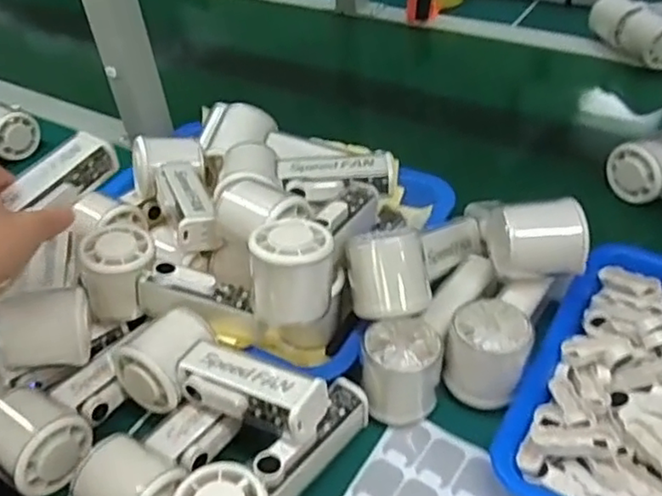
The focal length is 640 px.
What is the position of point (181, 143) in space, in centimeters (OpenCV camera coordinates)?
(-14.5, -10.1, 61.3)

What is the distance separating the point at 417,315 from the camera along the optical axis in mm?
472

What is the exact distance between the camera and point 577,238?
463 millimetres

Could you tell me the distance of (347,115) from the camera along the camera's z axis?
1128 mm

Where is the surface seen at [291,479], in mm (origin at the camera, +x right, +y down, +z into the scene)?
(-25, 147, 405)

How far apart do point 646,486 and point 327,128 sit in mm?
852

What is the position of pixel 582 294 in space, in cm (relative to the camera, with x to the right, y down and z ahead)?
(20.4, 3.8, 52.7)

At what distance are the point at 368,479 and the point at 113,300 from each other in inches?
9.33

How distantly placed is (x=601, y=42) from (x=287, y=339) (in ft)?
2.04

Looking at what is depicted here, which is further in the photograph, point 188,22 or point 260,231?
point 188,22

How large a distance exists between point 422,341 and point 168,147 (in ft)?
1.03

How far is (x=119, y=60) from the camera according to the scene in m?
0.68

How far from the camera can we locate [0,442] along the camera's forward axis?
0.43 metres

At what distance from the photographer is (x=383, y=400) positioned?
456 mm

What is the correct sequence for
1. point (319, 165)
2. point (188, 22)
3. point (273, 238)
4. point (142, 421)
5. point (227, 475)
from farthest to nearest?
point (188, 22), point (319, 165), point (142, 421), point (273, 238), point (227, 475)

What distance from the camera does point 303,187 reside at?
552 millimetres

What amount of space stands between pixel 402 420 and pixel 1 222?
299mm

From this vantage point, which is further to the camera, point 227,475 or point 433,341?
point 433,341

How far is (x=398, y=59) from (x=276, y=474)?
78.6 centimetres

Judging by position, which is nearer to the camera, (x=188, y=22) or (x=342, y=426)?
(x=342, y=426)

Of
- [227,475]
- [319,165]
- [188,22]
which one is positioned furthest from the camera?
[188,22]

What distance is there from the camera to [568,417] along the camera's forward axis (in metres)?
0.44

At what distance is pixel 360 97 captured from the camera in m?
1.11
